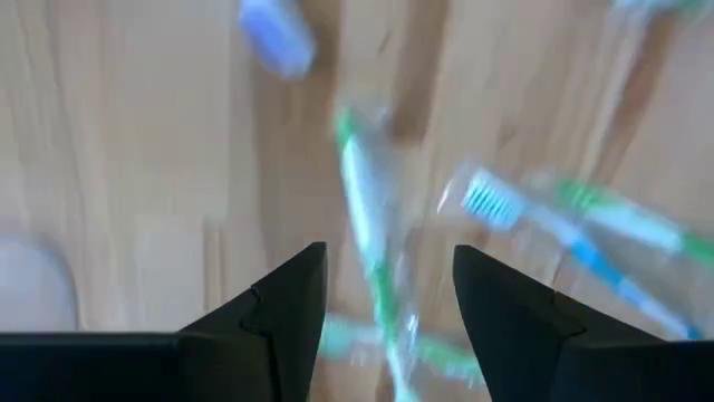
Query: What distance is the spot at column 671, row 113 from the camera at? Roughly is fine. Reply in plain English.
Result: The camera is separated from the spot at column 671, row 113 by 169 mm.
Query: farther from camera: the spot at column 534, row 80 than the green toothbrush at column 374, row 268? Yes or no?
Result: No
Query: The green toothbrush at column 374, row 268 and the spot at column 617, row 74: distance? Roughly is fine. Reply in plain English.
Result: The straight-line distance between the green toothbrush at column 374, row 268 and the spot at column 617, row 74 is 143 mm.
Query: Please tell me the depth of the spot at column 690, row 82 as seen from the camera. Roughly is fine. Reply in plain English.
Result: The camera is separated from the spot at column 690, row 82 by 164 mm.
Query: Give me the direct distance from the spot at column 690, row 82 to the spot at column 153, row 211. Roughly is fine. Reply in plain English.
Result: The estimated distance from the spot at column 153, row 211 to the spot at column 690, row 82 is 253 mm.
